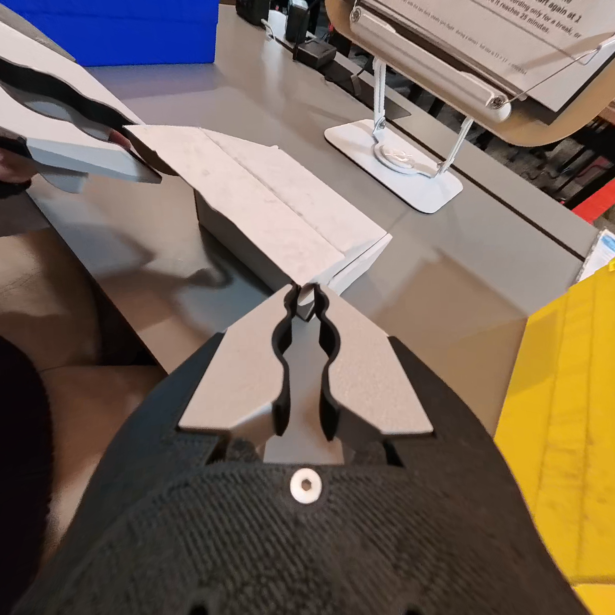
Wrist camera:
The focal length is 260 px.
Q1. Point (475,428) or point (95,329), which one's closer?
A: point (95,329) B: point (475,428)
A1. B

Q2. distance from camera to point (68,330)?
A: 128 mm B: 263 mm
A2. B

Q3. What's the depth of point (531,474) in this frame?
A: 330 mm B: 167 mm
A3. B

Q4. please estimate depth for point (248,422)
A: 65 mm B: 145 mm C: 97 mm
A4. A

